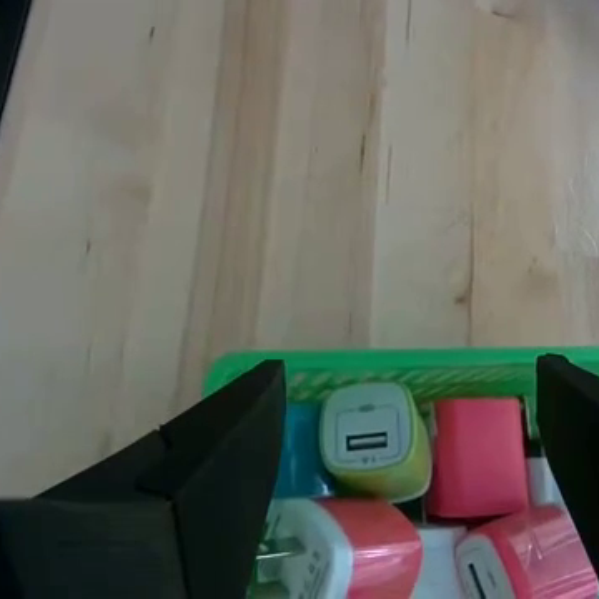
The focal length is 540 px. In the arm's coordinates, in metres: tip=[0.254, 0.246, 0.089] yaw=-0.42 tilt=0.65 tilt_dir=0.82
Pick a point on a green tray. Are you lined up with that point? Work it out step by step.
Green tray: at (423, 360)
Where the gripper would land, going straight down: (361, 402)
Gap right in the image: about 0.018 m
Gap up in the image: about 0.013 m
Image right, in the arm's axes = (cos(yaw), sin(yaw)) = (cos(-0.42), sin(-0.42)) = (0.913, -0.408)
Image up, in the arm's axes = (-sin(yaw), cos(yaw)) = (0.408, 0.913)
Move = gap right * image right + gap up * image up = 0.018 * (0.913, -0.408) + 0.013 * (0.408, 0.913) = (0.022, 0.005) m
Target = tip + move = (0.254, 0.246) + (0.022, 0.005) = (0.276, 0.251) m
Distance to move = sqrt(0.022^2 + 0.005^2) = 0.023 m
Lined up (within 0.02 m)? 0.023 >= 0.02, so no
